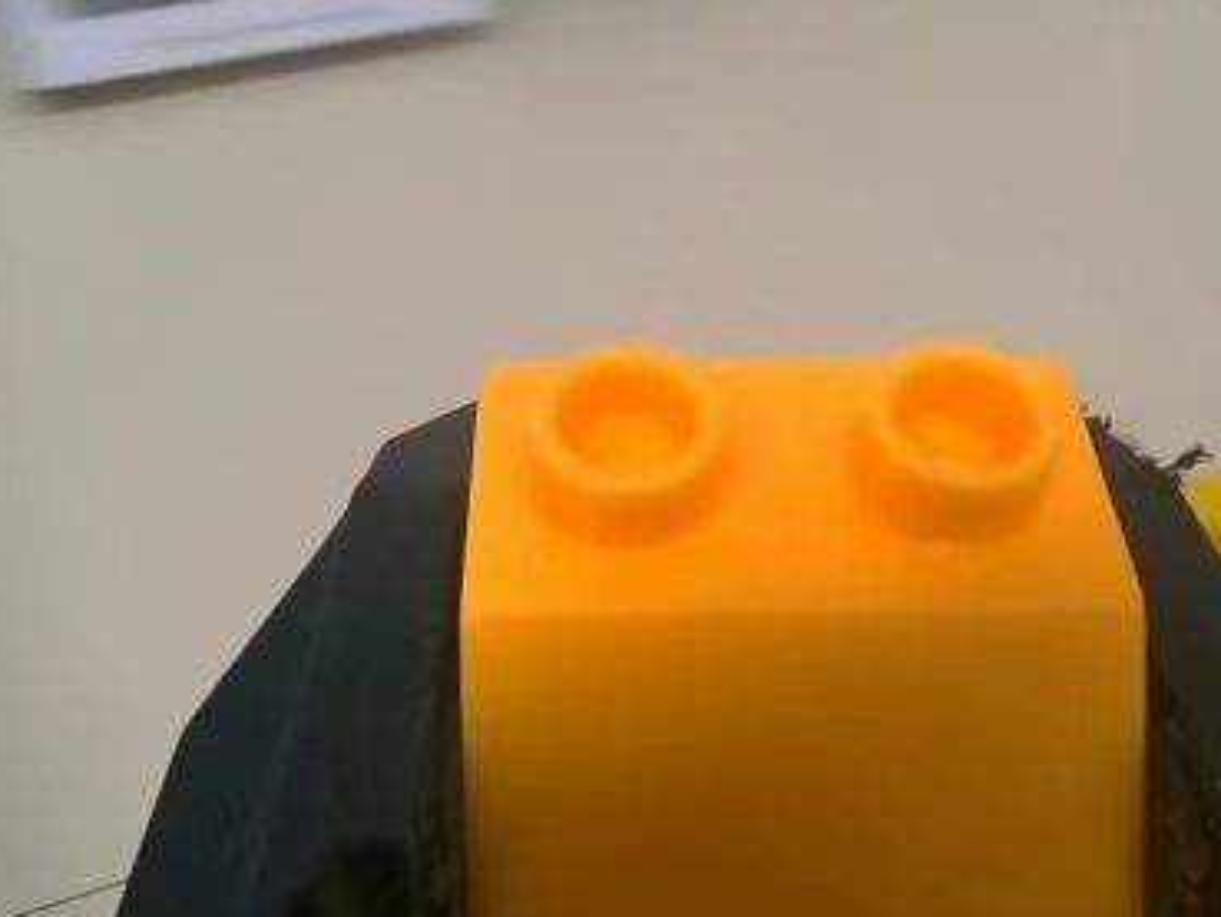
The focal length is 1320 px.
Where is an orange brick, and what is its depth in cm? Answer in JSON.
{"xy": [802, 620], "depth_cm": 6.4}
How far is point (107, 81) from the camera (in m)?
0.469
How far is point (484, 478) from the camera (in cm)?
7.1
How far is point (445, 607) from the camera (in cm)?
6.7
